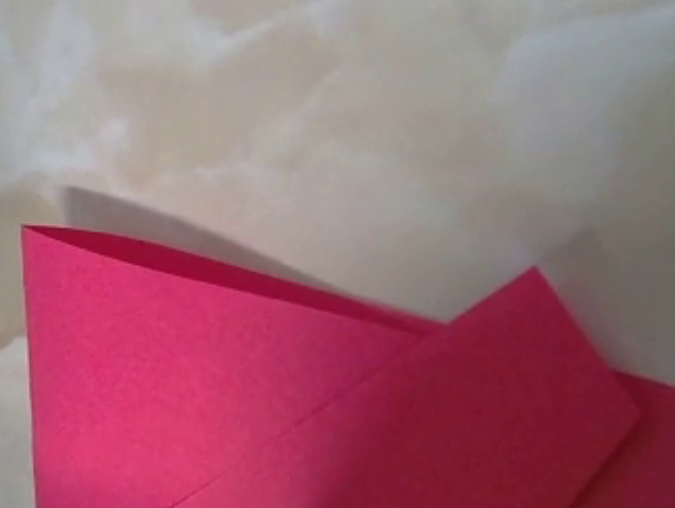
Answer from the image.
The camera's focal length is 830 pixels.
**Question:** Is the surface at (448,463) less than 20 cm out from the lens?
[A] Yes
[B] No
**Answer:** [A]

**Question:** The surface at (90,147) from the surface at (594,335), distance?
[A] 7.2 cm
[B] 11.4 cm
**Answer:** [A]

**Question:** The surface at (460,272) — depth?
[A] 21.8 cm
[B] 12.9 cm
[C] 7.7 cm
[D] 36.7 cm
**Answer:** [C]

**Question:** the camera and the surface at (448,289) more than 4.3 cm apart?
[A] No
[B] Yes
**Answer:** [B]

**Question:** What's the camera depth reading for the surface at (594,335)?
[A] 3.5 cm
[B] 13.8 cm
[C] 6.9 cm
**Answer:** [C]

